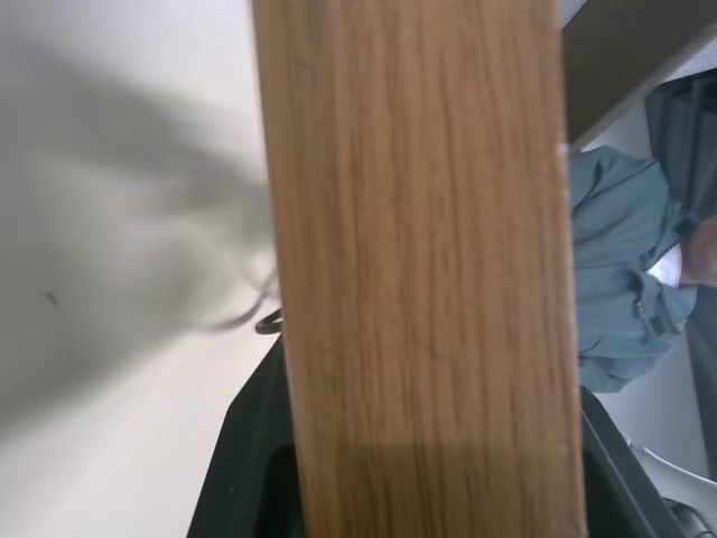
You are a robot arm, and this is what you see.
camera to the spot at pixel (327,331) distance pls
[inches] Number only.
2.2
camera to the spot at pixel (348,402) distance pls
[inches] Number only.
2.2
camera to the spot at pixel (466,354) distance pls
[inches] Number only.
2.1
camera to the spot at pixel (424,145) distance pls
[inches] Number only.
2.1
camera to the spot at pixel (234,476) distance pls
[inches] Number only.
2.4
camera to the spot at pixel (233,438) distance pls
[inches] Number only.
2.6
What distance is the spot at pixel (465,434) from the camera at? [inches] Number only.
2.1
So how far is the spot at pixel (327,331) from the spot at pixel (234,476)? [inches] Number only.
1.0
